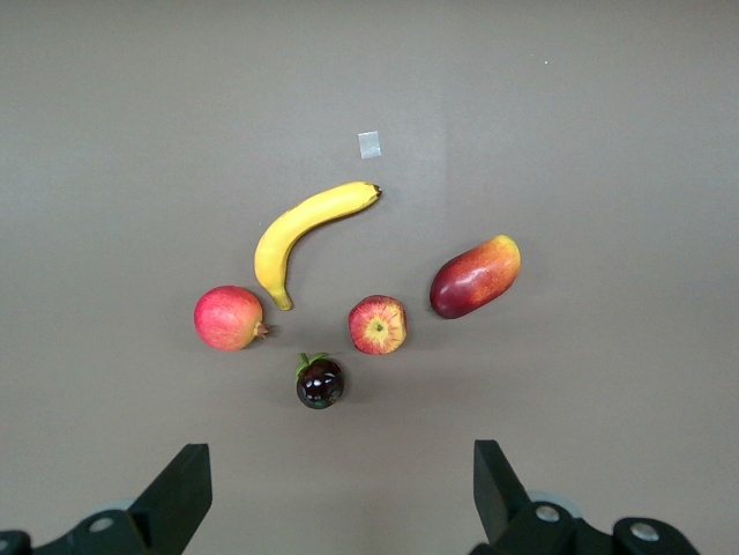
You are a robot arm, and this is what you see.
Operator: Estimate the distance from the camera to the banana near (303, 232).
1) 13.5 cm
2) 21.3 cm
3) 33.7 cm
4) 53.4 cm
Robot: 4
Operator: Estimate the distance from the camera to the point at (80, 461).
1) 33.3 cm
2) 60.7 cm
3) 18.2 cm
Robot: 2
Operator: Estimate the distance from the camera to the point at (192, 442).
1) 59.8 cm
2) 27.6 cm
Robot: 1
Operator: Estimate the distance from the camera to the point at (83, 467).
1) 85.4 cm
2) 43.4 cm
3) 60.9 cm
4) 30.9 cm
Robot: 3
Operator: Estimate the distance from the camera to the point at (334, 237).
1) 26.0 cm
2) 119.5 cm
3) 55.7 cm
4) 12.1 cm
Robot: 3
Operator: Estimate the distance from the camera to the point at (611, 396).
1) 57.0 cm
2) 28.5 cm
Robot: 1
